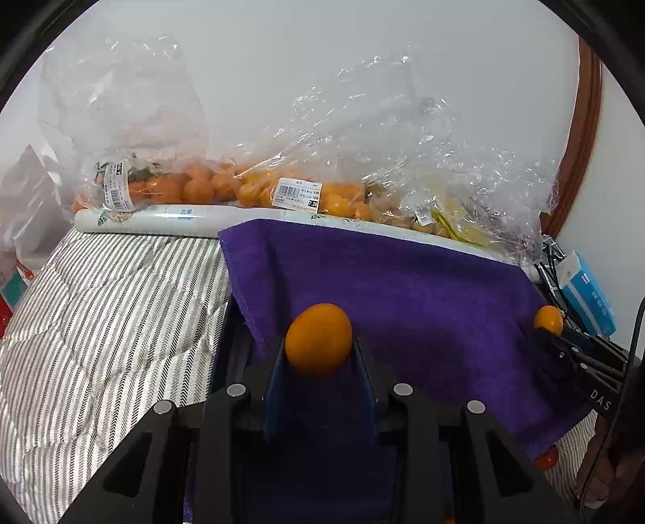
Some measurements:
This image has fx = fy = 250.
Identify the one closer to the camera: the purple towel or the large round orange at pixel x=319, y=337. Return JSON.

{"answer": "large round orange"}

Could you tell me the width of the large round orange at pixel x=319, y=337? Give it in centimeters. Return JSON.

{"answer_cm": 3.0}

